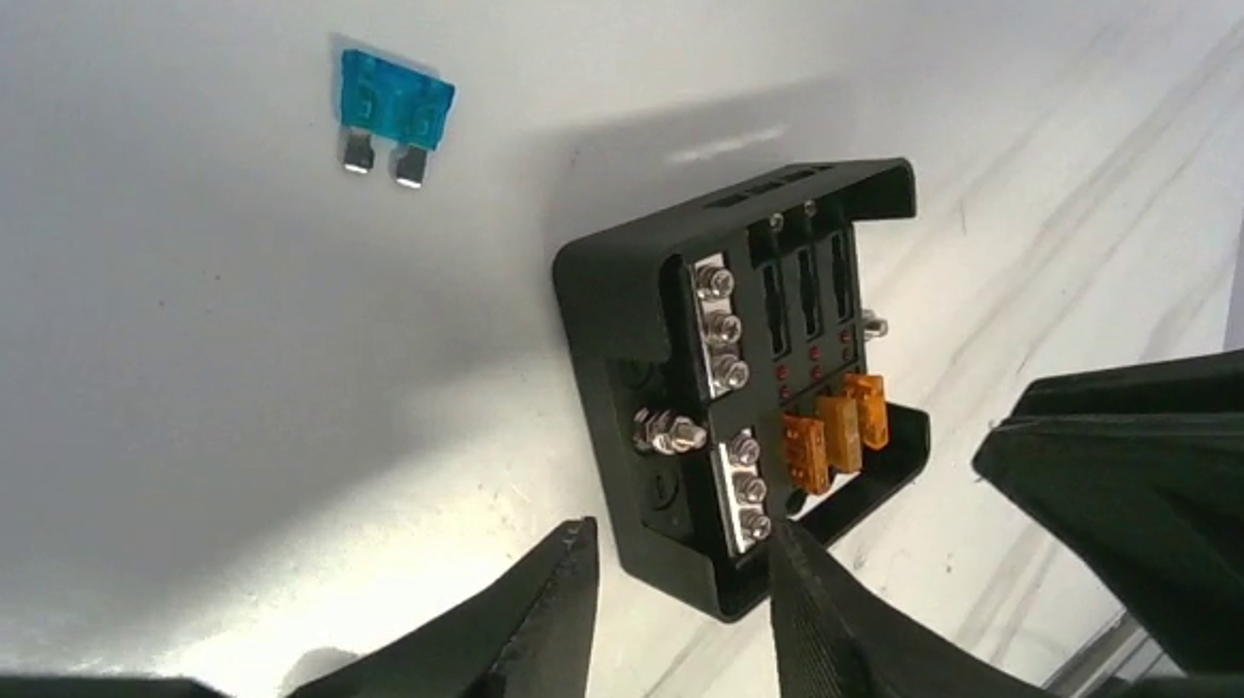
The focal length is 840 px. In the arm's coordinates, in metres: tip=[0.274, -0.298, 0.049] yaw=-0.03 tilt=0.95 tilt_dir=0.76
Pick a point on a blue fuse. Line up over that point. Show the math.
Blue fuse: pixel (395, 103)
Spot straight below the gripper: (516, 475)
Gap right in the picture ≈ -0.021 m
Gap up in the picture ≈ 0.072 m
Picture right, in the arm's axes = (cos(yaw), sin(yaw)) = (cos(-0.03), sin(-0.03)) = (1.000, -0.030)
Picture up, in the arm's axes = (-sin(yaw), cos(yaw)) = (0.030, 1.000)
Move = gap right × picture right + gap up × picture up = -0.021 × (1.000, -0.030) + 0.072 × (0.030, 1.000) = (-0.019, 0.073) m
Goal = tip + move = (0.274, -0.298) + (-0.019, 0.073) = (0.255, -0.225) m
Distance to move = √((-0.019)² + 0.073²) = 0.075 m
Lined up before the move (within 0.02 m)? 0.075 ≥ 0.02, so no
